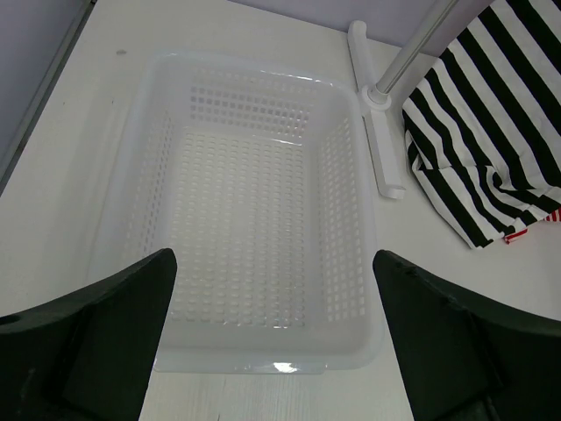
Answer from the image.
Work out whether point (x=149, y=310) or point (x=84, y=308) is the more distant one.
point (x=149, y=310)
Work out whether point (x=351, y=84) or point (x=330, y=98) is the more distant one.
point (x=351, y=84)
Work out whether point (x=86, y=393) or point (x=506, y=253) is the more distant one.
point (x=506, y=253)
How far does the camera sit from point (x=105, y=97), in m? Just the number.
0.48
Any idea how far point (x=149, y=310) is from point (x=351, y=84), in m? Just the number.
0.58
